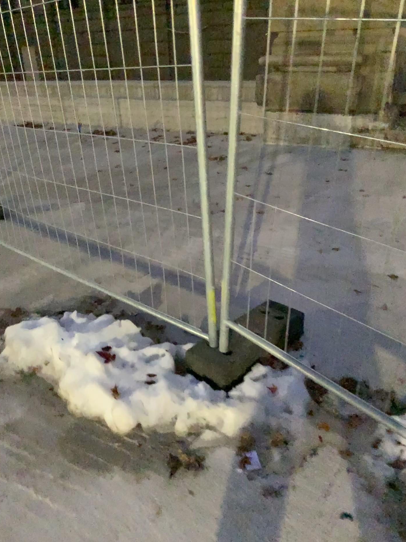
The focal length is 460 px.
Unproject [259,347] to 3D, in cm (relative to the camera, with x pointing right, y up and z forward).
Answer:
(25, -34, 204)

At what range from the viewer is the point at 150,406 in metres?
1.93

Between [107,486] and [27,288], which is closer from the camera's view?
[107,486]

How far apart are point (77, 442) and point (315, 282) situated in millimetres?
1817

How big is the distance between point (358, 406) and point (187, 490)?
2.22 ft

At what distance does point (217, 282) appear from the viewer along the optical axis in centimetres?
201

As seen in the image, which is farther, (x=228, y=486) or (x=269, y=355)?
(x=269, y=355)

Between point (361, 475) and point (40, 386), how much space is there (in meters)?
1.46

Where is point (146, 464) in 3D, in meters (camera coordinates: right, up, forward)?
(-0.21, -0.73, 1.74)

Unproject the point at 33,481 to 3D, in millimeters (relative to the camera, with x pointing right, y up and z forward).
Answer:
(-621, -773, 1688)

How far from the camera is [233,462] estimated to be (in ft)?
5.65

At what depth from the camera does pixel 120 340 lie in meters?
2.29

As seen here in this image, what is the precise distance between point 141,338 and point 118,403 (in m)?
0.47

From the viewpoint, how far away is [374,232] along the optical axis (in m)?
3.68

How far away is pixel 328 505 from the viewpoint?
154 centimetres

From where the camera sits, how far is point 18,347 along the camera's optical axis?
240 cm

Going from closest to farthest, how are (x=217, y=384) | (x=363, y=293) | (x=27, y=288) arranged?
(x=217, y=384)
(x=363, y=293)
(x=27, y=288)

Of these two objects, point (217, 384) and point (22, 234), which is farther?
point (22, 234)

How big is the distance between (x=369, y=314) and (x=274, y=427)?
1137 millimetres

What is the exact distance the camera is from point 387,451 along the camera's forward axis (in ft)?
5.63

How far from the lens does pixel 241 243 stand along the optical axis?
12.2ft

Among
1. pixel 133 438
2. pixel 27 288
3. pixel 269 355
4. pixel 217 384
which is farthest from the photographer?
pixel 27 288

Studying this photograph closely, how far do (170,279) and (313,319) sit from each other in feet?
3.26
